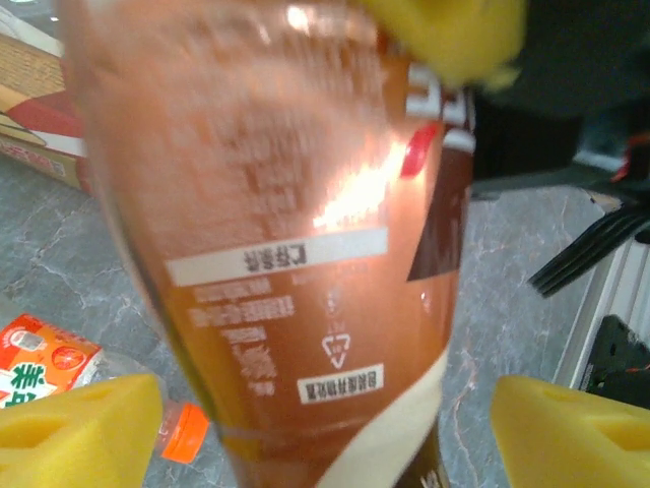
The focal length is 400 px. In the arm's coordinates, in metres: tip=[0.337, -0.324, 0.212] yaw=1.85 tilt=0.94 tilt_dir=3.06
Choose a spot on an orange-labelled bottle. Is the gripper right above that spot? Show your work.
Orange-labelled bottle: pixel (42, 371)
Going straight down, the gripper lands at: (325, 392)
Offset right in the image ≈ -0.082 m
Offset up in the image ≈ 0.014 m
Image right, in the arm's axes = (cos(yaw), sin(yaw)) = (cos(1.85), sin(1.85)) = (-0.276, 0.961)
Image up, in the arm's axes = (-sin(yaw), cos(yaw)) = (-0.961, -0.276)
Move = offset right * image right + offset up * image up = -0.082 * (-0.276, 0.961) + 0.014 * (-0.961, -0.276) = (0.009, -0.083) m
New position = tip + move = (0.337, -0.324) + (0.009, -0.083) = (0.346, -0.407) m
Distance to move = sqrt(0.009^2 + (-0.083)^2) = 0.083 m
Lined up (within 0.02 m)? 0.083 >= 0.02, so no
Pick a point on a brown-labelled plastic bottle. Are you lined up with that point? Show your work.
Brown-labelled plastic bottle: pixel (295, 234)
Going straight down, the gripper lands at: (325, 392)
Offset right in the image ≈ -0.027 m
Offset up in the image ≈ 0.014 m
Image right, in the arm's axes = (cos(yaw), sin(yaw)) = (cos(1.85), sin(1.85)) = (-0.276, 0.961)
Image up, in the arm's axes = (-sin(yaw), cos(yaw)) = (-0.961, -0.276)
Move = offset right * image right + offset up * image up = -0.027 * (-0.276, 0.961) + 0.014 * (-0.961, -0.276) = (-0.006, -0.030) m
New position = tip + move = (0.337, -0.324) + (-0.006, -0.030) = (0.331, -0.354) m
Distance to move = sqrt((-0.006)^2 + (-0.030)^2) = 0.031 m
Lined up (within 0.02 m)? 0.031 >= 0.02, so no
